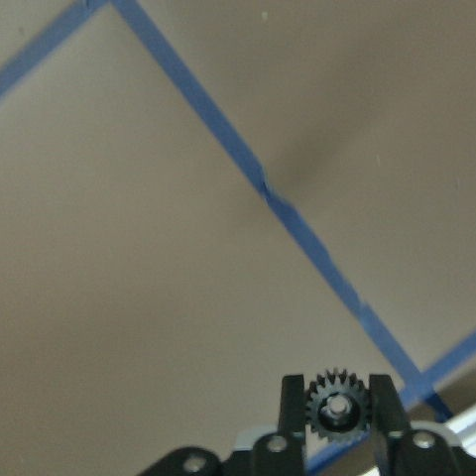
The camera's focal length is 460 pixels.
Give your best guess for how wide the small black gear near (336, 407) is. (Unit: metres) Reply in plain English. The small black gear near (336, 407) is approximately 0.018 metres in width.
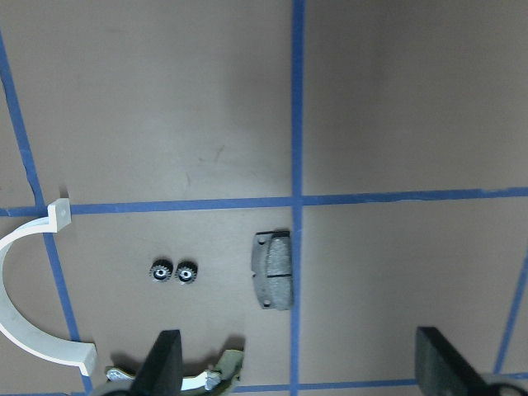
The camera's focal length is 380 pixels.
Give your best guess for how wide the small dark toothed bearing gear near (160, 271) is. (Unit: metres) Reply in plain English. The small dark toothed bearing gear near (160, 271) is approximately 0.023 metres in width.
